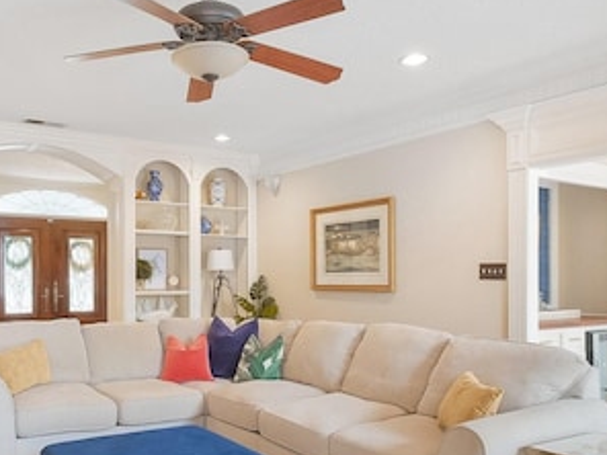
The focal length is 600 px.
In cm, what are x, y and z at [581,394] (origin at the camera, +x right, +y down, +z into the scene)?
(129, 81, 303)

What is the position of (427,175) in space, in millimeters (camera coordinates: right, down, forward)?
(953, -397, 5095)

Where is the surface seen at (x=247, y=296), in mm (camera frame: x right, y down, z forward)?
(-666, 793, 6768)

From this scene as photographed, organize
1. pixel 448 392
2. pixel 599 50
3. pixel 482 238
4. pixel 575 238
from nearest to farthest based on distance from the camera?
1. pixel 448 392
2. pixel 599 50
3. pixel 482 238
4. pixel 575 238

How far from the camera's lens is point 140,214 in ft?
20.8

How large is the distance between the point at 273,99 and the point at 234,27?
2094mm

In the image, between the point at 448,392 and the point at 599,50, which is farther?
the point at 599,50

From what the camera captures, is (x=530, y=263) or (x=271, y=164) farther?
(x=271, y=164)

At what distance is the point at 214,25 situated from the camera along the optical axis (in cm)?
265

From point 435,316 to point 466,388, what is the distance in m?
2.08

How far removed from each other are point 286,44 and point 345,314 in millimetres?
2905

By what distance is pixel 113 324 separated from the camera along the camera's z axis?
4521 millimetres

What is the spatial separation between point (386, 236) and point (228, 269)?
194 centimetres

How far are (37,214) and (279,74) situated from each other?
5.09 m

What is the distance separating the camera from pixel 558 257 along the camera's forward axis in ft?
21.4

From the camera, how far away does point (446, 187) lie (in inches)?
195

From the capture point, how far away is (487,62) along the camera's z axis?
4.05 meters

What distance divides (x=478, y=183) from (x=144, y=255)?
3519 mm

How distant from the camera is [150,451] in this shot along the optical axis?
8.75 feet

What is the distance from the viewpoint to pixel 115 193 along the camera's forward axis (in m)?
5.90

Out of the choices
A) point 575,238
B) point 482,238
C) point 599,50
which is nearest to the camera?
point 599,50

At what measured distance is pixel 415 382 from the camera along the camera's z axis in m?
3.52

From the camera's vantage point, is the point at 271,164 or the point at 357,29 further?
the point at 271,164
